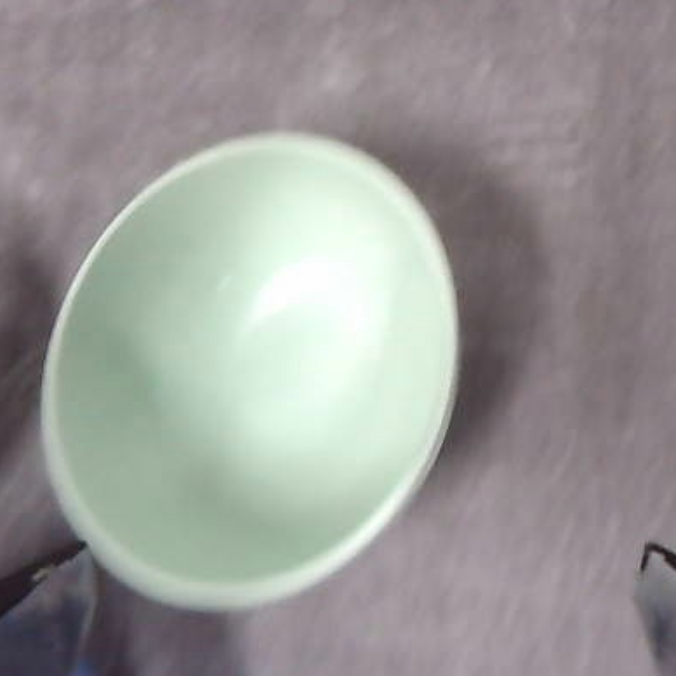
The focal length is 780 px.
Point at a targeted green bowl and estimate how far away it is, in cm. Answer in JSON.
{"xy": [254, 371], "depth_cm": 28.6}
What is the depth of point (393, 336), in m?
0.258
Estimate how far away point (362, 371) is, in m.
0.268
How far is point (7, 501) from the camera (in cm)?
32.3
